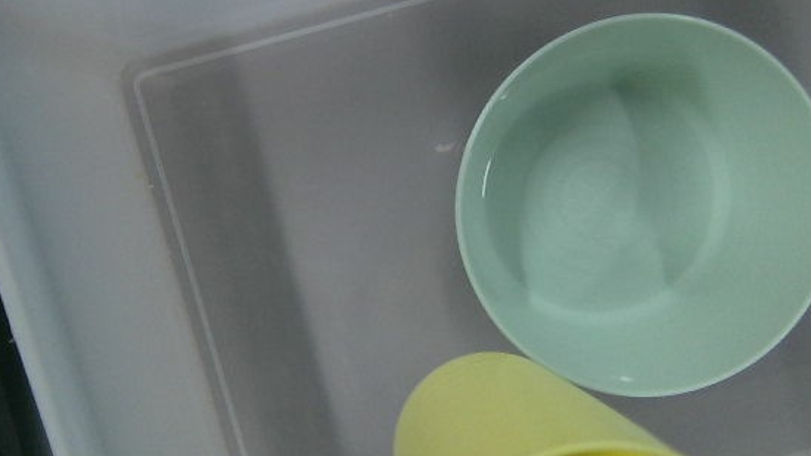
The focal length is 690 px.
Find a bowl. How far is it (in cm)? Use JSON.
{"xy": [642, 183], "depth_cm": 25.9}
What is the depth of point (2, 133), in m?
0.17
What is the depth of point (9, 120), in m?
0.17
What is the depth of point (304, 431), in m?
0.26
